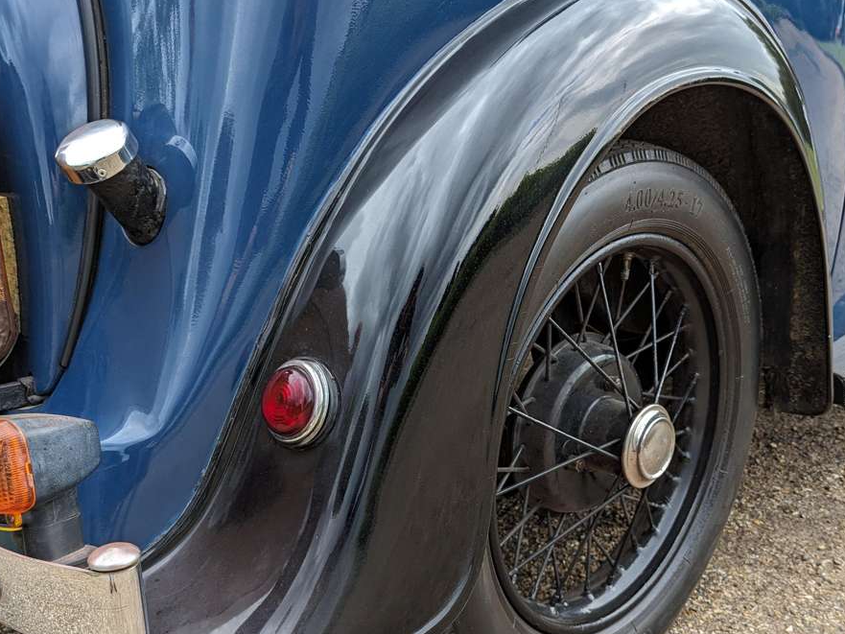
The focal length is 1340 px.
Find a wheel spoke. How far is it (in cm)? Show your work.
Location: (615, 344)
Endpoints: (599, 264), (630, 417)
Size in the image = √((630 - 599)² + (417 - 264)²) = 156 px
Actual size ≈ 17.0 cm
Distance from the camera = focal length × actual size / size in the image = 1340 × 17.0 / 156 = 146.0 cm
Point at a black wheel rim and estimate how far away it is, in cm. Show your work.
Location: (584, 432)
Endpoints: (554, 633), (656, 237)
Size in the image = √((656 - 554)² + (633 - 237)²) = 409 px
Actual size ≈ 46.4 cm
Distance from the camera = focal length × actual size / size in the image = 1340 × 46.4 / 409 = 152.0 cm
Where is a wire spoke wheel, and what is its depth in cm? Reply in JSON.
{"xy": [609, 434], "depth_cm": 145.2}
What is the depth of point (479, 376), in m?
1.19
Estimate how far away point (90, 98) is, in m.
1.20
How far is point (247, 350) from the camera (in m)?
1.18
